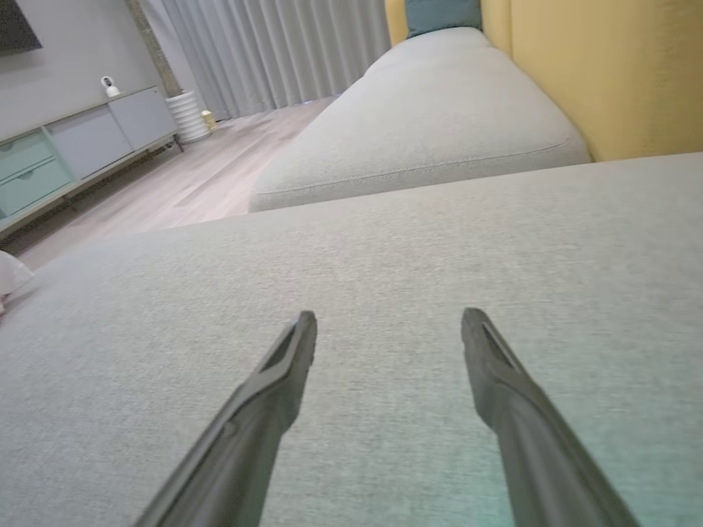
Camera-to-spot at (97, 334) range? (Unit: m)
0.28 m

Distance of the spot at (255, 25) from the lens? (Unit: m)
3.42 m

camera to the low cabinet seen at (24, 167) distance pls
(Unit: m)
1.97 m

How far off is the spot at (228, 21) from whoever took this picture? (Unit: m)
3.44 m

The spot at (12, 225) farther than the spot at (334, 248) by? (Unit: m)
1.73 m

